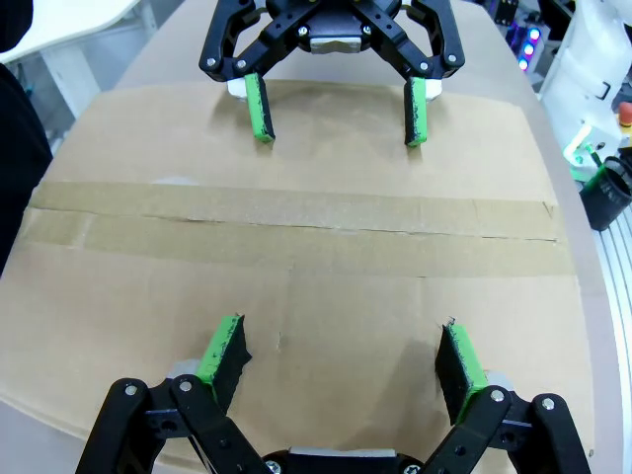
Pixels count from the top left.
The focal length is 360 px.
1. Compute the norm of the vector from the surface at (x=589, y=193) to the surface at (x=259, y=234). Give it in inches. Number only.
21.9
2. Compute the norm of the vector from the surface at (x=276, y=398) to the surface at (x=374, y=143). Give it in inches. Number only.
6.0
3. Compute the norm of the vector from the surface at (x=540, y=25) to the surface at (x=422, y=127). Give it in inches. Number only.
79.4
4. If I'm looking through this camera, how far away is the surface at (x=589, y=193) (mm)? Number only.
460
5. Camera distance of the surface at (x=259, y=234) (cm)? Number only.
18.1
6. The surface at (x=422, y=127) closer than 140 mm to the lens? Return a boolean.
False
